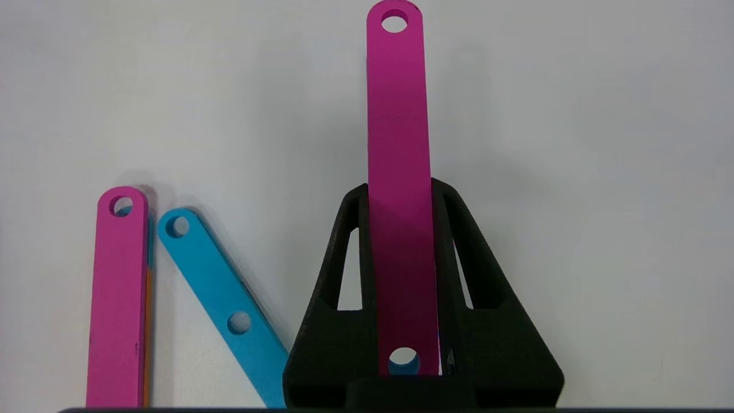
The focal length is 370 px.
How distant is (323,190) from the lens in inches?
7.07

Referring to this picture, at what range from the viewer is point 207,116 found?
18.2cm

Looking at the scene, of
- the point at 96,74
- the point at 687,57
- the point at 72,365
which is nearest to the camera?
the point at 72,365

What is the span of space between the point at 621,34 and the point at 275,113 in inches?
7.82

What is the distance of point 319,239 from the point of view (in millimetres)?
175

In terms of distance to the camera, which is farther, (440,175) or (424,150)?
(440,175)

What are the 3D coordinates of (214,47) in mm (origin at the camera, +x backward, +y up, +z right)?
(-189, 83, -79)

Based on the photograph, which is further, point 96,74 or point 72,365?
point 96,74

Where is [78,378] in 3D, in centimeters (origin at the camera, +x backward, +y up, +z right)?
(-15.7, -7.1, -12.3)

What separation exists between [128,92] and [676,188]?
0.932 ft

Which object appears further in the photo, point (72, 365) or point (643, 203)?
point (643, 203)

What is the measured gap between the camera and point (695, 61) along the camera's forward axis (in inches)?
8.32

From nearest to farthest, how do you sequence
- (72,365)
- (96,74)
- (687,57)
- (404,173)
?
(404,173) < (72,365) < (96,74) < (687,57)

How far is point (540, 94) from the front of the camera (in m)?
0.199

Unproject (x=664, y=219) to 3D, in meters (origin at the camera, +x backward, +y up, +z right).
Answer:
(-0.191, -0.004, 0.152)

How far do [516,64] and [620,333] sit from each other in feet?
0.478

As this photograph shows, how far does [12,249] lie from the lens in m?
0.164

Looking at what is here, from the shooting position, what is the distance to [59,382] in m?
0.156

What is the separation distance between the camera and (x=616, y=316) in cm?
17.9

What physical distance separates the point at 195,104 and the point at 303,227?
8.1cm

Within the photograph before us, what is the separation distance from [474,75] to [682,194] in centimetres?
12.6

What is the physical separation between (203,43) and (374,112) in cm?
11.8

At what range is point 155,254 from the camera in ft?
0.552
